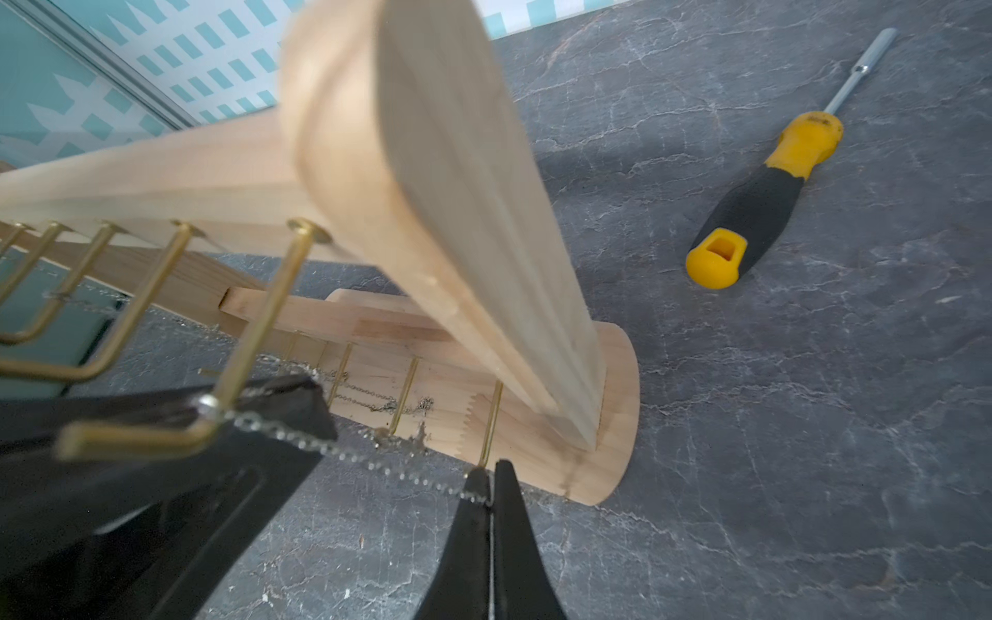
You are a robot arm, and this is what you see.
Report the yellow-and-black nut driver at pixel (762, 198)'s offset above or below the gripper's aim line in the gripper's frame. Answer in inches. It's 2.0 in up in the gripper's frame.
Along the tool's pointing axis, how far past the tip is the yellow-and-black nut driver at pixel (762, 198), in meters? Still 0.121 m.
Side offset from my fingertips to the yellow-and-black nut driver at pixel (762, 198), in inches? 5.5 in right, roughly.
